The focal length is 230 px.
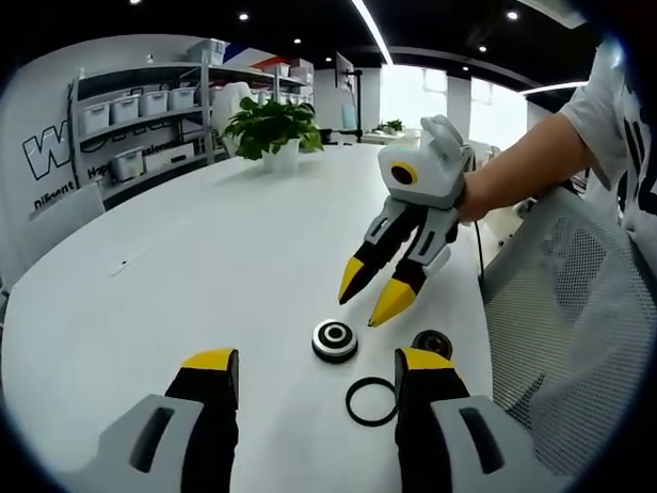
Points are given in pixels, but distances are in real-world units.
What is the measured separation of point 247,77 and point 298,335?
362.9 centimetres

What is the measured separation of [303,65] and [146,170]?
3.85 meters

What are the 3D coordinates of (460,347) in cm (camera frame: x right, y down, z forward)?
(14.0, 10.7, 19.4)

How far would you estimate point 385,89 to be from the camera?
4.43 metres

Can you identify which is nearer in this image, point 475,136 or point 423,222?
point 423,222

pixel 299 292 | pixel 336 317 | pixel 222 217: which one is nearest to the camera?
pixel 336 317

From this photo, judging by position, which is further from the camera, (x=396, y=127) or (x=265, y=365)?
(x=396, y=127)

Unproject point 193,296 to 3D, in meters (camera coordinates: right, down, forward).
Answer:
(-0.177, 0.065, 0.254)

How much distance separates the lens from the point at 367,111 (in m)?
4.86

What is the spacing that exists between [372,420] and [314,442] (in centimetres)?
4.9

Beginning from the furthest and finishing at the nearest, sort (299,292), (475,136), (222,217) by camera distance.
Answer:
(475,136) > (222,217) > (299,292)

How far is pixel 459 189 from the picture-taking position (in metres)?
0.19

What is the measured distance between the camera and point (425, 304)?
0.822ft

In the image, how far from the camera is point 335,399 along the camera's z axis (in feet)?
0.51

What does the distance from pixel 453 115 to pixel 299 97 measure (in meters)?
3.59

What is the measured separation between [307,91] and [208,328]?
5077mm

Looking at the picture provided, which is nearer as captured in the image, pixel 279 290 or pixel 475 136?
pixel 279 290

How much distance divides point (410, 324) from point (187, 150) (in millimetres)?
2734

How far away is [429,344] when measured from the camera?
0.18 meters

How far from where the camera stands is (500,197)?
8.78 inches

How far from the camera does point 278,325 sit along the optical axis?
22.5 cm

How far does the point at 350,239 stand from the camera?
15.04 inches

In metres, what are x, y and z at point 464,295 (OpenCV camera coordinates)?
(0.184, 0.065, 0.262)
